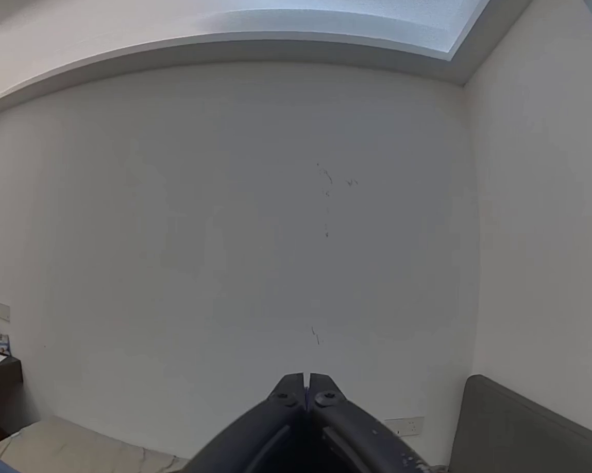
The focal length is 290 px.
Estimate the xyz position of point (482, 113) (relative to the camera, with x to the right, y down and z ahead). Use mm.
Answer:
(825, -566, 1065)

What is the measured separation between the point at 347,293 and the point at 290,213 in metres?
0.37

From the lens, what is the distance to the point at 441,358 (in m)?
1.02

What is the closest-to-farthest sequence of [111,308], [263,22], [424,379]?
[424,379]
[111,308]
[263,22]

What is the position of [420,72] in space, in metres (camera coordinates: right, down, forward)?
(0.586, -0.803, 1.191)

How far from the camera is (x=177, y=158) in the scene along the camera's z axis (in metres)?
1.18

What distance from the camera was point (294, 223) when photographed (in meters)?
1.12

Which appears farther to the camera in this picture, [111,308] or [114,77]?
[114,77]

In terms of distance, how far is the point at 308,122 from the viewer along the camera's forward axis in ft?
3.90

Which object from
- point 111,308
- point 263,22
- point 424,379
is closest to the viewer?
point 424,379

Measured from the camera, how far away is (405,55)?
1102mm

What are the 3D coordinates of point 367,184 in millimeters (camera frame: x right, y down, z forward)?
(284, -213, 1140)

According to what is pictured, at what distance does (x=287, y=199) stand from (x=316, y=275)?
315mm

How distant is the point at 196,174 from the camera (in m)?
1.17

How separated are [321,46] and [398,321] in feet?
3.98

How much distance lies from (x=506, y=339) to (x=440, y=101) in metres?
1.09

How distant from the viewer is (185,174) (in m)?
1.17

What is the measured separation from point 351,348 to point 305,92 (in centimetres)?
110.1

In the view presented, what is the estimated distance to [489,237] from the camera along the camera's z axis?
101.9 centimetres

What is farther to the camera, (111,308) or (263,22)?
(263,22)

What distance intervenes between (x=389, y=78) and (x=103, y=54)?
57.94 inches

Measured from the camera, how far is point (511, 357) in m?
0.77

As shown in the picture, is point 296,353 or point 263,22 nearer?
point 296,353
